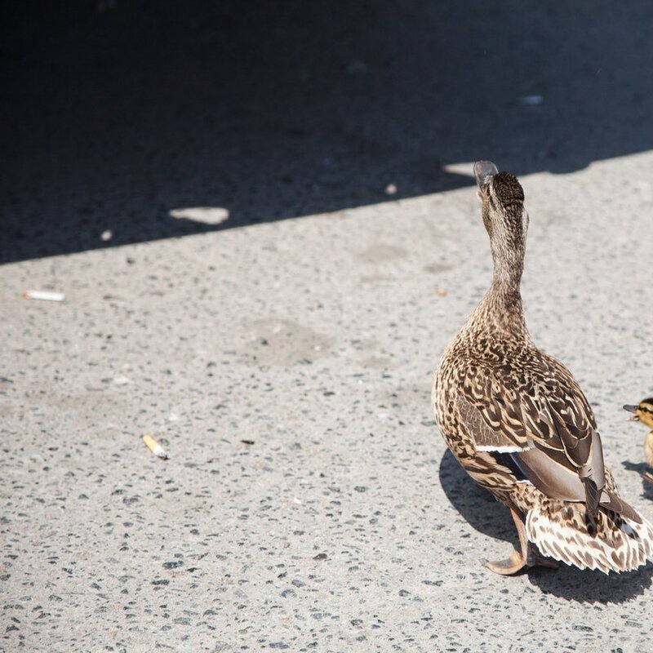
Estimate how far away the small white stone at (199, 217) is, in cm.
1235.9
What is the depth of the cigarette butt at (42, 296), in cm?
1070.3
